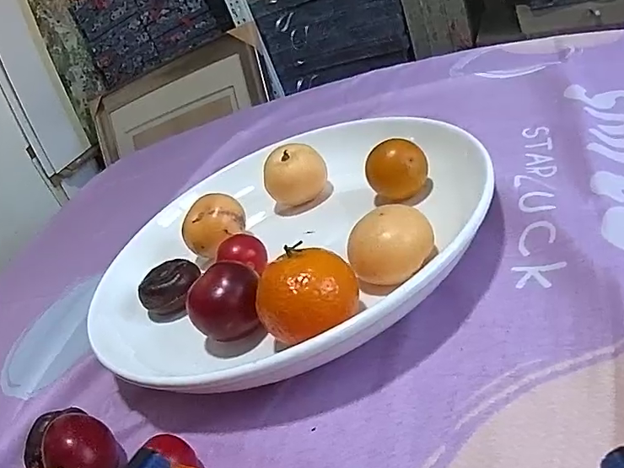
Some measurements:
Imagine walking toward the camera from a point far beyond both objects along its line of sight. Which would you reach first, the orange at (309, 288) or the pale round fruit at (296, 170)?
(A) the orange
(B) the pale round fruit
(B) the pale round fruit
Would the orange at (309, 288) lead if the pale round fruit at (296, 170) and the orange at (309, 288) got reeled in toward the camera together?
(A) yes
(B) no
(A) yes
